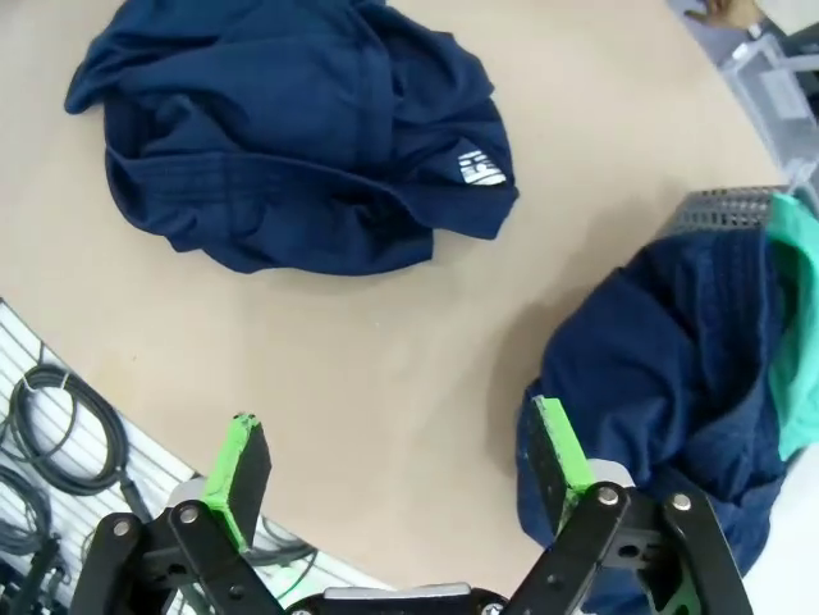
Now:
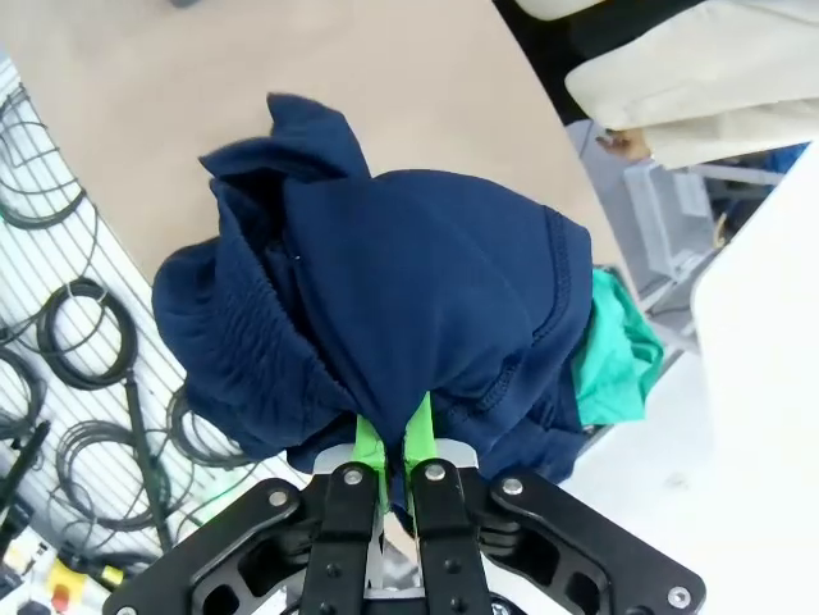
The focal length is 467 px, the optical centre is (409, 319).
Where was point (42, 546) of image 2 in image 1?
out of view
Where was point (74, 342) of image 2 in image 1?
[58, 440]
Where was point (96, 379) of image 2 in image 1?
[92, 482]
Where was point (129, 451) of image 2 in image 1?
hidden
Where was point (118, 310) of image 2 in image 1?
[89, 396]
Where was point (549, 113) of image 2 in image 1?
out of view
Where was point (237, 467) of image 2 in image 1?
[293, 561]
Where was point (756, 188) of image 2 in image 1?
out of view
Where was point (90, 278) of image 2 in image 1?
[49, 363]
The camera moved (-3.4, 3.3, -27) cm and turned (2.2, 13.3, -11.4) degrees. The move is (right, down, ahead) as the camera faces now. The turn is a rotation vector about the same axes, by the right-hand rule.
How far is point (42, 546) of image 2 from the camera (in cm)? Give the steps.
Match in image 1: out of view, so can't triangulate
Depth by eye ≈ 59.8 cm
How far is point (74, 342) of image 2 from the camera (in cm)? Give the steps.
Match in image 1: (58, 440)
Lens distortion: too large to triangulate
Depth by eye ≈ 60.6 cm
